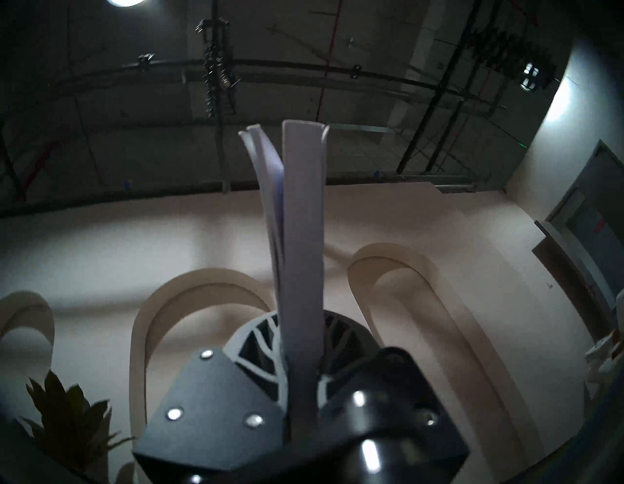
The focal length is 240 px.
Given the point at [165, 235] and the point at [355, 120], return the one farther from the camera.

the point at [355, 120]

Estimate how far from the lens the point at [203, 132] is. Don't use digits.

six feet

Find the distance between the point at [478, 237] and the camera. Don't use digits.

seven feet

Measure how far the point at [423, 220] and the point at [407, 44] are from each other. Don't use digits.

five feet

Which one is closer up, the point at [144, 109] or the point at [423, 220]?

the point at [144, 109]

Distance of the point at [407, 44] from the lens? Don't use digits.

six feet

